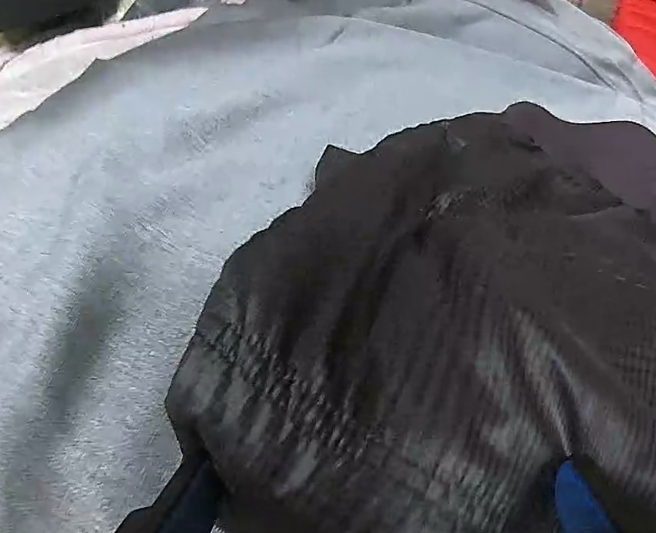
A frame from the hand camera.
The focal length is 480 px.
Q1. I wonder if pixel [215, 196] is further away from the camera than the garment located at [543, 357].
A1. yes

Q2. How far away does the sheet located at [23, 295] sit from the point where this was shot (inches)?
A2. 6.9 in

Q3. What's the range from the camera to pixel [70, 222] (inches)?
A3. 8.0 in

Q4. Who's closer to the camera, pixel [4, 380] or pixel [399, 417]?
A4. pixel [399, 417]

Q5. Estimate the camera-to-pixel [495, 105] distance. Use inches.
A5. 14.1 in

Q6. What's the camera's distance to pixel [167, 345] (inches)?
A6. 6.8 in

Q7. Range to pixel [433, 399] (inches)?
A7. 4.5 in

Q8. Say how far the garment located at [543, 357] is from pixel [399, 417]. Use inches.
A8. 1.7 in

